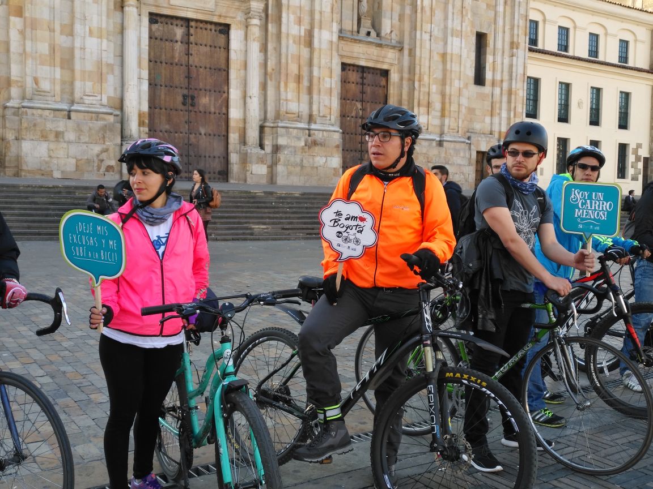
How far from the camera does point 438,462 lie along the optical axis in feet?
10.9

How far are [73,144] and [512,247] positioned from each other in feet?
63.8

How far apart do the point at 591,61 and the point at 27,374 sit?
4169 centimetres

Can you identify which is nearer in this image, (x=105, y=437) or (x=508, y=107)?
(x=105, y=437)

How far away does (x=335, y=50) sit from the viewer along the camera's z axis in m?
25.9

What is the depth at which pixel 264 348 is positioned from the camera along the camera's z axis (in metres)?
4.10

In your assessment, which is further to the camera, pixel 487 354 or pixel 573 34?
pixel 573 34

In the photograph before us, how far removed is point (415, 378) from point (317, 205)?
17.6 m

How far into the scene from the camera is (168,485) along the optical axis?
3717 millimetres

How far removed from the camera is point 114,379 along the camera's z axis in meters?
3.22

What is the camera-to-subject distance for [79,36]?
21.1 metres

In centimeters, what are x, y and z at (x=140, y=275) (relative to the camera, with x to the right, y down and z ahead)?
(-91, 15, 328)

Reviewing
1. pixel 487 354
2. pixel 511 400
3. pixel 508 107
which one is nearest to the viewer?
pixel 511 400

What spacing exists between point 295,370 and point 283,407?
22 centimetres

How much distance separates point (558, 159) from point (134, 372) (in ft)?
134

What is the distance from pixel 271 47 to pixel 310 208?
7.78 metres

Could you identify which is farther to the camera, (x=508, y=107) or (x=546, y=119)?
(x=546, y=119)

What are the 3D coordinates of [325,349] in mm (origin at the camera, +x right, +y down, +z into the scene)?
(-7, 551, 3508)

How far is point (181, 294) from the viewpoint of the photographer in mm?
3359

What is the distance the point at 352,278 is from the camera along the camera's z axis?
12.1 feet

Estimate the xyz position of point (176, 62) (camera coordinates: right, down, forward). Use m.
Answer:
(-5.28, -6.40, 23.50)

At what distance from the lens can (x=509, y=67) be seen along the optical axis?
3177 cm

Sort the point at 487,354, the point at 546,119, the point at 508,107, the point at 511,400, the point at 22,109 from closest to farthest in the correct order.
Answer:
the point at 511,400, the point at 487,354, the point at 22,109, the point at 508,107, the point at 546,119
